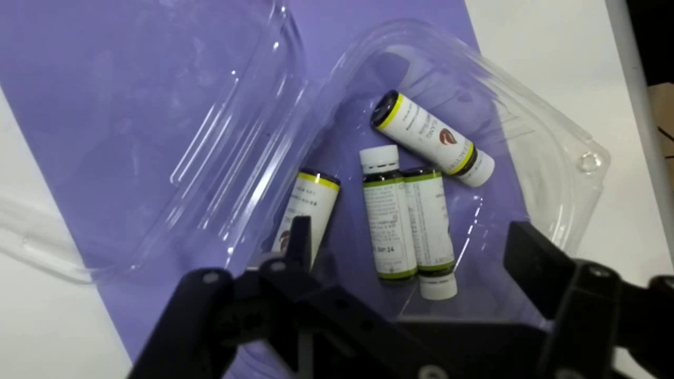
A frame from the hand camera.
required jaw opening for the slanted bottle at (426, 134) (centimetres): 2
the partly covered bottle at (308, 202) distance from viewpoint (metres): 0.20
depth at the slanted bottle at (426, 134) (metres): 0.22
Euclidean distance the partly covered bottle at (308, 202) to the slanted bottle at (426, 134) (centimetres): 8
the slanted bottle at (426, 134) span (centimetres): 8
